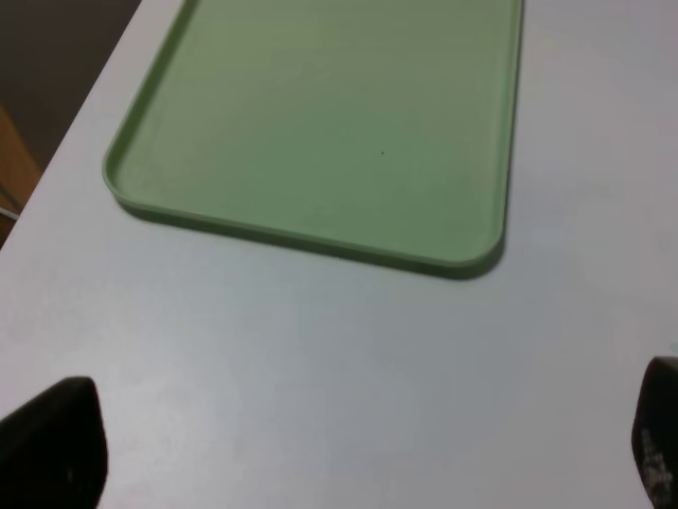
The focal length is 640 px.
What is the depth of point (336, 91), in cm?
48.3
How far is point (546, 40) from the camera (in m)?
0.522
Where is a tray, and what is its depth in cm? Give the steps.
Location: (342, 127)
Edge pixels: (130, 109), (511, 140)
Span in pixels = √((511 - 130)² + (140 - 109)²) = 382 px
Real span ≈ 27.0 cm
Distance = focal length · real span / span in pixels = 640 · 27.0 / 382 = 45.2 cm
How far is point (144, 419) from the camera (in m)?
0.351
